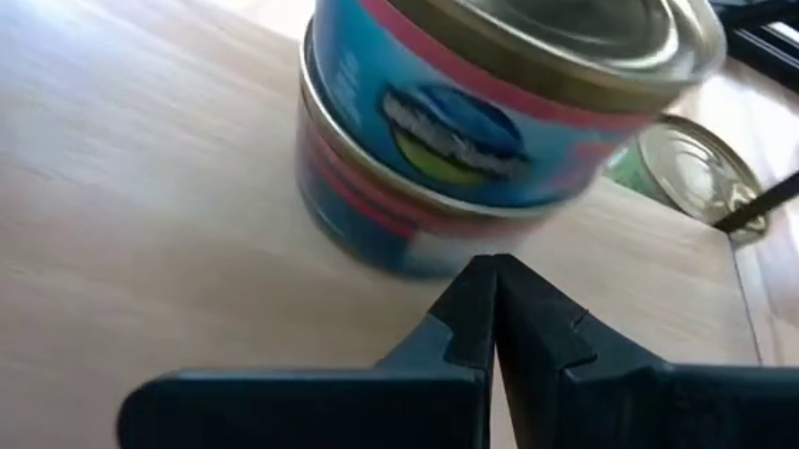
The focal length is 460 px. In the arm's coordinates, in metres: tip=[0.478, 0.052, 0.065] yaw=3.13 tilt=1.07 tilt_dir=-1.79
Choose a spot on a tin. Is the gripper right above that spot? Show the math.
Tin: pixel (677, 164)
Where the gripper would land: (412, 374)
Offset right in the picture ≈ 0.136 m
Offset up in the picture ≈ 0.119 m
Picture right, in the arm's axes = (cos(yaw), sin(yaw)) = (cos(3.13), sin(3.13)) = (-1.000, 0.012)
Picture up, in the arm's axes = (-sin(yaw), cos(yaw)) = (-0.012, -1.000)
Move = offset right * picture right + offset up * picture up = 0.136 * (-1.000, 0.012) + 0.119 * (-0.012, -1.000) = (-0.137, -0.117) m
New position = tip + move = (0.478, 0.052) + (-0.137, -0.117) = (0.341, -0.065) m
Length of the move = sqrt((-0.137)^2 + (-0.117)^2) = 0.180 m
Lined up (within 0.02 m)? 0.180 >= 0.02, so no
